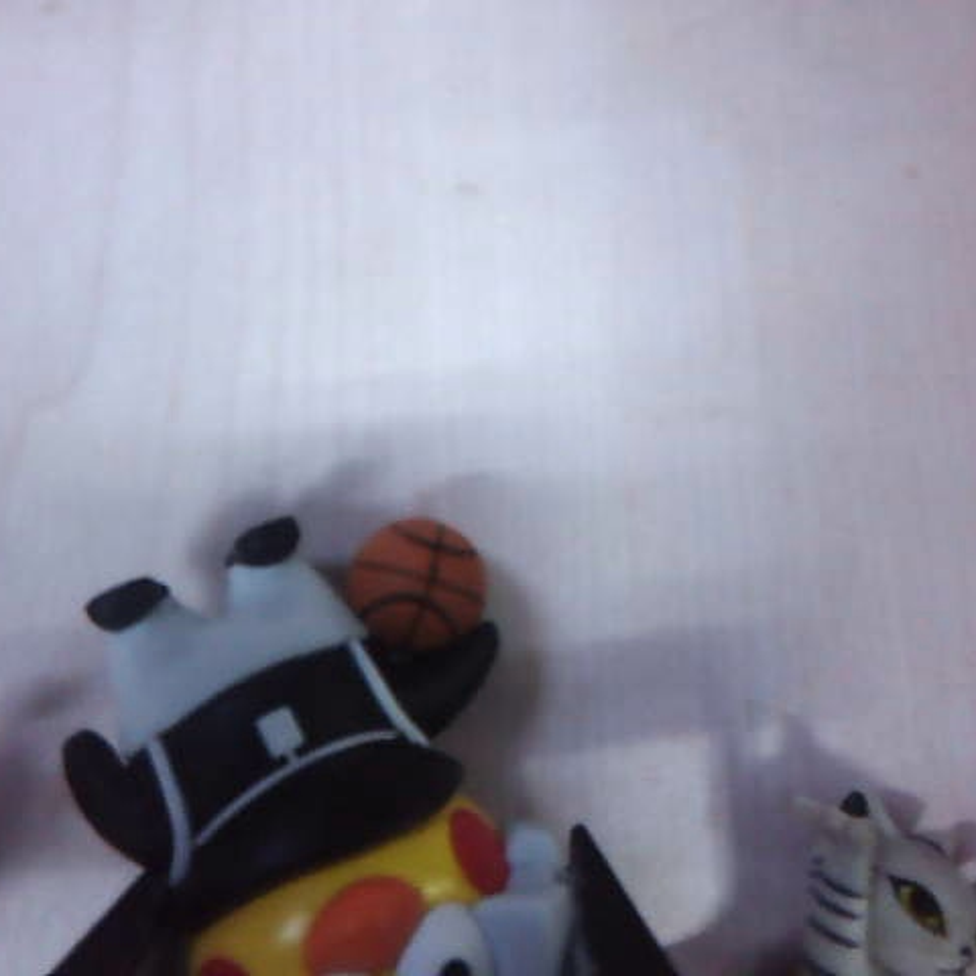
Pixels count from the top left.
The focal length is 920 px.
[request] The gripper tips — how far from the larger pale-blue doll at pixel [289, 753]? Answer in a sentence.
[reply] Measured at the fingertips, my distance to the larger pale-blue doll at pixel [289, 753] is 20 millimetres.
